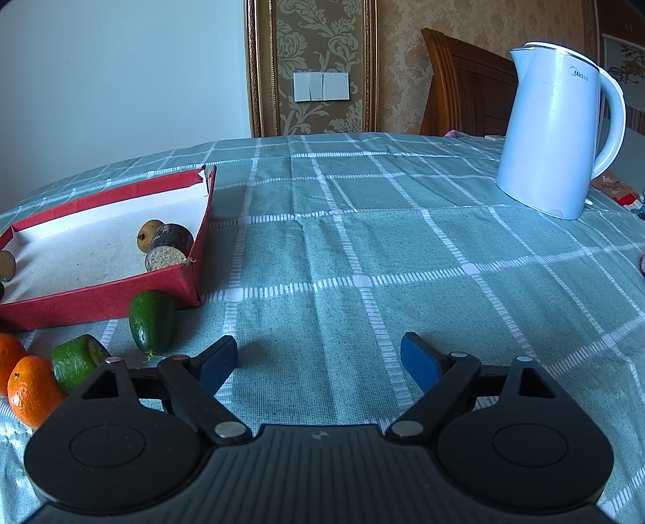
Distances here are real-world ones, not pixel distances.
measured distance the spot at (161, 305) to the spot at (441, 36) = 121.7 cm.
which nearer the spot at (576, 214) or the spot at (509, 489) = The spot at (509, 489).
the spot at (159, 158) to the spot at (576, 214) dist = 73.0 cm.
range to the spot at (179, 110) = 71.5 cm.
